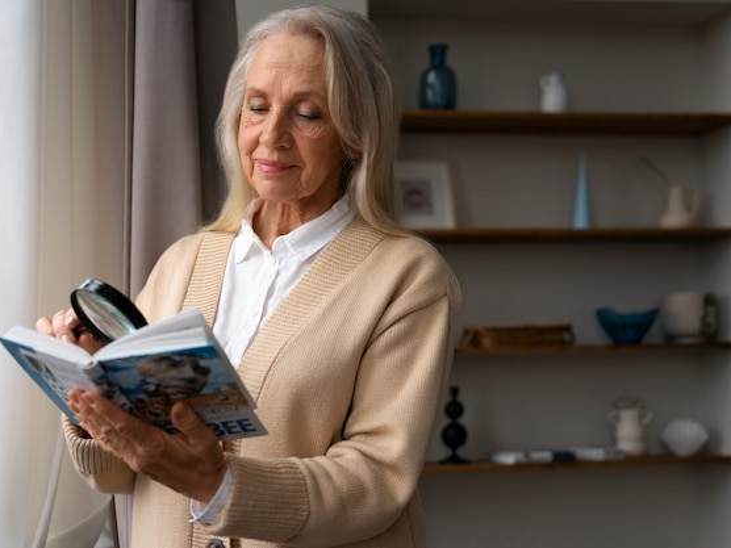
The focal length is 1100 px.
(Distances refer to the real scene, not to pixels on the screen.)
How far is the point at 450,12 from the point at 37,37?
7.72 ft

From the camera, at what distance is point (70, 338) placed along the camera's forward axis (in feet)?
4.96

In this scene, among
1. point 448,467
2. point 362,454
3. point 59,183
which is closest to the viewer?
point 362,454

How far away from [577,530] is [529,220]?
1.18m

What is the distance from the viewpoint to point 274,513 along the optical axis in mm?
1441

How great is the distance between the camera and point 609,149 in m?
4.24

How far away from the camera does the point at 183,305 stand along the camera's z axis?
172cm

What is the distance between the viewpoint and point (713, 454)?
162 inches

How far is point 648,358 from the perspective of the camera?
4.22 metres

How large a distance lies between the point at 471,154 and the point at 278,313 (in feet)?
8.60

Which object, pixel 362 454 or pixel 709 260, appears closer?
pixel 362 454

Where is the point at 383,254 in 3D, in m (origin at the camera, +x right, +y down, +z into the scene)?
(0.03, -0.03, 1.70)

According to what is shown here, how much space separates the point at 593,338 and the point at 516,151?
0.77 metres

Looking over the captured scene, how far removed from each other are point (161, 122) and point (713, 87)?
108 inches

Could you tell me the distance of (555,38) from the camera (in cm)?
421

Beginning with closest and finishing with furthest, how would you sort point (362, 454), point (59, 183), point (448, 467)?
1. point (362, 454)
2. point (59, 183)
3. point (448, 467)

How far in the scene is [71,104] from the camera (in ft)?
6.96

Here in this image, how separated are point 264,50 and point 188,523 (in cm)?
72

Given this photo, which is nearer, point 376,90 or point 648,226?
point 376,90

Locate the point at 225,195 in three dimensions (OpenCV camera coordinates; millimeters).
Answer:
(-280, -158, 2201)

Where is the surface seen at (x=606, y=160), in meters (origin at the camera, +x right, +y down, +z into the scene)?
(0.93, -0.43, 4.24)

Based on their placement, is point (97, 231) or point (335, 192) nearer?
point (335, 192)

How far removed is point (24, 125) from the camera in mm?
1866
